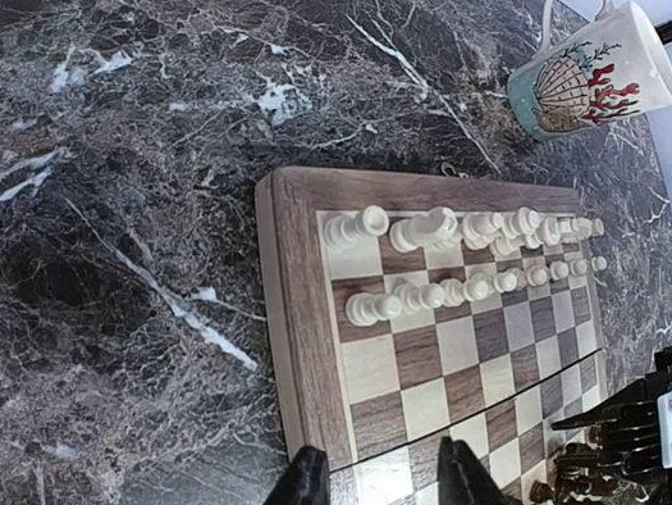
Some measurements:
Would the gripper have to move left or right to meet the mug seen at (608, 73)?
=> right
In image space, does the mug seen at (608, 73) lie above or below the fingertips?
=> Above
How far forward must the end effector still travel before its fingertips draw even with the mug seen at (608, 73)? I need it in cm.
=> 25
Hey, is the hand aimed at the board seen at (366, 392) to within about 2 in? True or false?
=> False
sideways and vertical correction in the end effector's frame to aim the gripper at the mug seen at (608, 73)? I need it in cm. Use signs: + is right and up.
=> (18, 8)
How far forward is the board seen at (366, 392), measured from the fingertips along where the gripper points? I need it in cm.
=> 9
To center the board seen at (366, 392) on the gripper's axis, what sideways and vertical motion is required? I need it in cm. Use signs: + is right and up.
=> (-1, -7)
